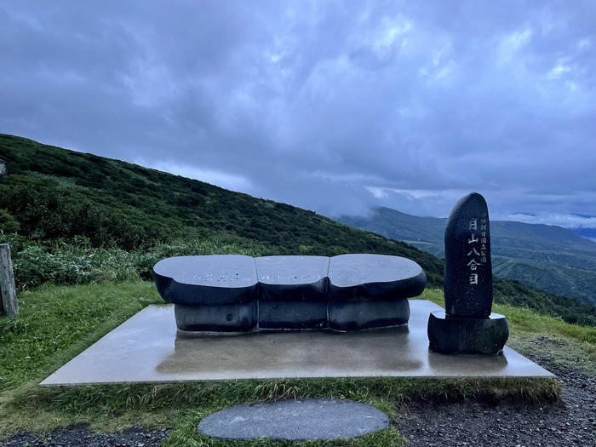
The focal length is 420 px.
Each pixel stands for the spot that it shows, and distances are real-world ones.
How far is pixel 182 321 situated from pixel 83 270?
472 cm

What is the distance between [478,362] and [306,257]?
10.6 feet

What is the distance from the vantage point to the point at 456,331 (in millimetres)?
4773

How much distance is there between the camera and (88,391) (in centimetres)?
404

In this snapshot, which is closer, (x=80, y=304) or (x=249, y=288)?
(x=249, y=288)

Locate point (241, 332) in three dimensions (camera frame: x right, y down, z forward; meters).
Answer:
(-0.77, 1.48, 5.67)

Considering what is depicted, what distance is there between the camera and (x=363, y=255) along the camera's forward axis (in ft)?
23.4

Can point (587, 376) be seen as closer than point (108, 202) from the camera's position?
Yes

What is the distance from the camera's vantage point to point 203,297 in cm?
546

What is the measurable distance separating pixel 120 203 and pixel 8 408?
16.4 meters

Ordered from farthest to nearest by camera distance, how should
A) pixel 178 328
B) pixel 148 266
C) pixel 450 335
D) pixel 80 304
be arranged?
pixel 148 266
pixel 80 304
pixel 178 328
pixel 450 335

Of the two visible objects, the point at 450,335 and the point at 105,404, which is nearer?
the point at 105,404

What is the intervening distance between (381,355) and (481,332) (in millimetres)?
1164

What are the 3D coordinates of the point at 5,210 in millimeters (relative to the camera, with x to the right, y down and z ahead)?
(-7755, -339, 11102)

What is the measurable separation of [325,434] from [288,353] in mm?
1566

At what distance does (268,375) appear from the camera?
13.9 ft

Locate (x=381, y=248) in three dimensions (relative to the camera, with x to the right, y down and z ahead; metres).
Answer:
(5.10, 1.50, 25.47)

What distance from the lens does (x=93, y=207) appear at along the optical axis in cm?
1322

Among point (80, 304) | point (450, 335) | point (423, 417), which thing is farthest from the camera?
point (80, 304)

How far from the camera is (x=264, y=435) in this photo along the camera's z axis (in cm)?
334

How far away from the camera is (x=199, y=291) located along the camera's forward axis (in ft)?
17.9

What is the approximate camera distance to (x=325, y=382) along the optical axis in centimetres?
410

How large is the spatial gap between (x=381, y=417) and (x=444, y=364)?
1224mm
